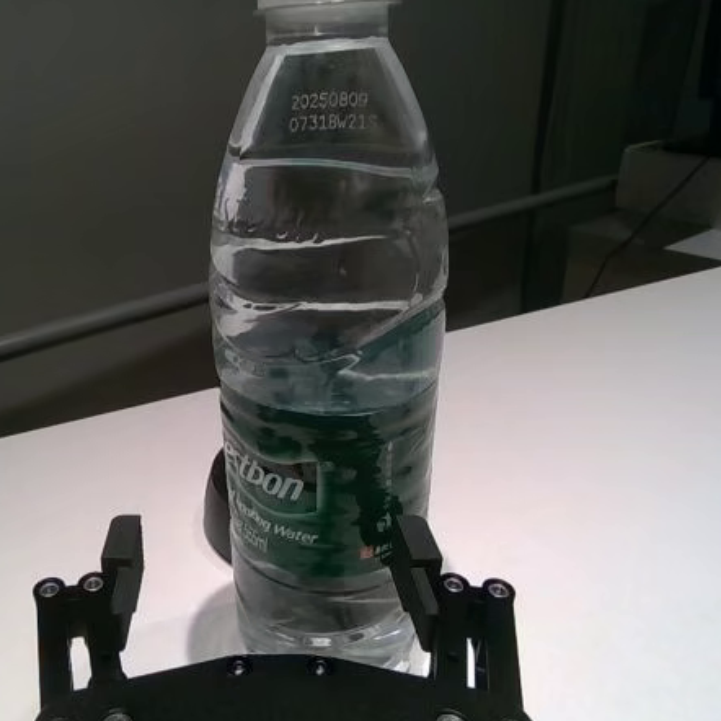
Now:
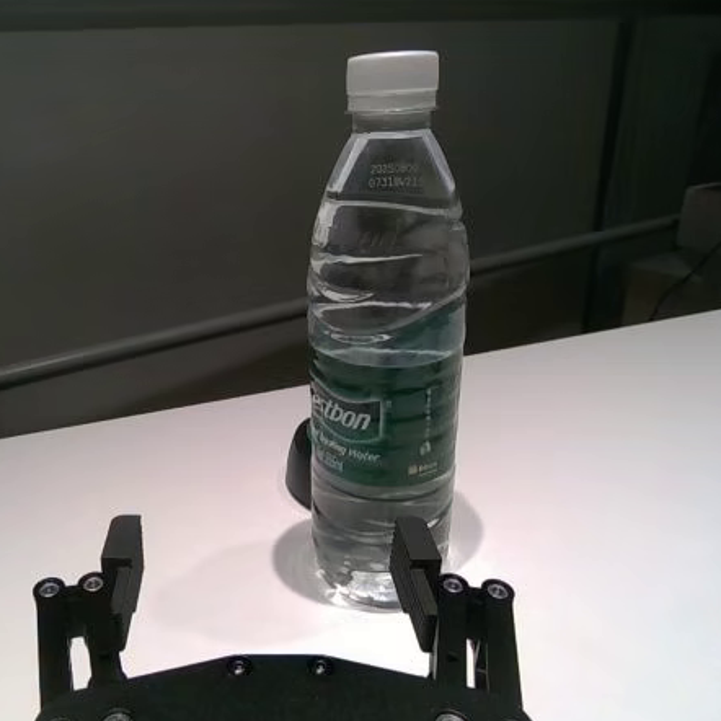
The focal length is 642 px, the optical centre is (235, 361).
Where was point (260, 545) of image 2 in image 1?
[175, 623]
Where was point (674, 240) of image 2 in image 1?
[613, 202]
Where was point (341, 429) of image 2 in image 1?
[263, 497]
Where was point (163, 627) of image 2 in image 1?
out of view
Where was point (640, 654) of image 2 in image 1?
out of view
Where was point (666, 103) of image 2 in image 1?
[602, 58]
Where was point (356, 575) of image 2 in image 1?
hidden
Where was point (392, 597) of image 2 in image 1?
hidden
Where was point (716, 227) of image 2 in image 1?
[656, 187]
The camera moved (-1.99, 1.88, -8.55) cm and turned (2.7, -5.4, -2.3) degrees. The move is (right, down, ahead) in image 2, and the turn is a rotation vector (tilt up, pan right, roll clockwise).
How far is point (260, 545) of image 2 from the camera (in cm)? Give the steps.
Same point in image 1: (175, 623)
Lens distortion: small
Corrected for the turn = (175, 623) rotated by (-2.7, 5.4, 2.3) degrees = (224, 656)
Shift in y = 656 − 545 = 111 px
Pixels from centre = 656 − 361 = 295 px
Depth = (focal length × move down − pixels from centre × move ahead) / shift = (642 × 1.88 − 295 × (-8.55)) / 111 = (1206.96 − (-2522.25)) / 111 = 3729.21 / 111 = 33.6 cm
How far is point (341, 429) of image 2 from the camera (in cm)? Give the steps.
Same point in image 1: (263, 497)
Lens distortion: small
Corrected for the turn = (263, 497) rotated by (-2.7, 5.4, 2.3) degrees = (318, 533)
Shift in y = 533 − 429 = 104 px
Pixels from centre = 533 − 361 = 172 px
Depth = (focal length × move down − pixels from centre × move ahead) / shift = (642 × 1.88 − 172 × (-8.55)) / 104 = (1206.96 − (-1470.6)) / 104 = 2677.56 / 104 = 25.7 cm
